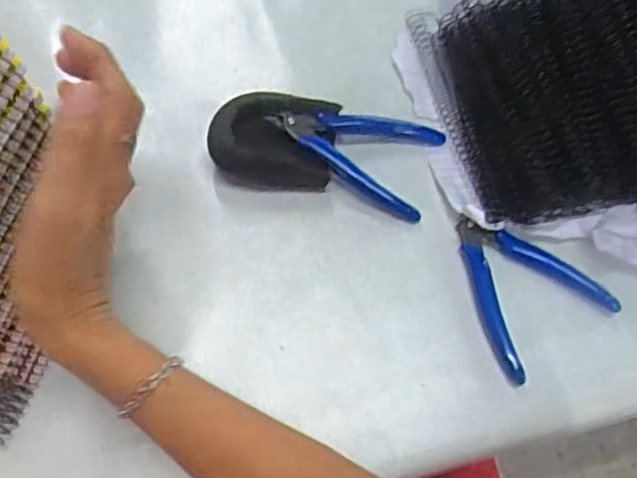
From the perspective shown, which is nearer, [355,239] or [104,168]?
[104,168]

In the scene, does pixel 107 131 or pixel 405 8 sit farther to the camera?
pixel 405 8

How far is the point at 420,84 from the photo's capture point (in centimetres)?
45.6

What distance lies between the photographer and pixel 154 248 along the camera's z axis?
41.3 centimetres

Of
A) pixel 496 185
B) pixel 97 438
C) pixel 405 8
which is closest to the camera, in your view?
pixel 97 438

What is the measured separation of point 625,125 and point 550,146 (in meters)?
0.05

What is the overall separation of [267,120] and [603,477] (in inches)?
41.17

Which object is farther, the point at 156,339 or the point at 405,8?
the point at 405,8

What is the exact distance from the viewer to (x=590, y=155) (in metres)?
0.39

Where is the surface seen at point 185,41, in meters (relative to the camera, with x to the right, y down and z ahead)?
(-0.099, -0.145, 0.473)

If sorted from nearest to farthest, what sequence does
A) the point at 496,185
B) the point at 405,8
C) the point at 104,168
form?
the point at 104,168 → the point at 496,185 → the point at 405,8

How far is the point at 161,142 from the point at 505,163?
23.2 centimetres

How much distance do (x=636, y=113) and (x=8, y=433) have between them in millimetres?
433

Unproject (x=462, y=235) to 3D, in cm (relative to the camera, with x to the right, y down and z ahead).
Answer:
(9.6, -0.2, 41.7)

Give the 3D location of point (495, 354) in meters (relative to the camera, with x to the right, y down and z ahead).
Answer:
(0.111, 0.073, 0.387)

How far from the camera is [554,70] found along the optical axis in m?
0.42

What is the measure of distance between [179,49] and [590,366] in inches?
14.16

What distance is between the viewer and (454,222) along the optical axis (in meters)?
0.42

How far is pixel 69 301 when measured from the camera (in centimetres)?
29.1

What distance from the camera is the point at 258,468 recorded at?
11.75 inches

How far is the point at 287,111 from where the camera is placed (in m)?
0.43

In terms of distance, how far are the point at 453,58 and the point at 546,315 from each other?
19.1 centimetres

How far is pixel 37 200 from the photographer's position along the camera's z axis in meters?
0.28
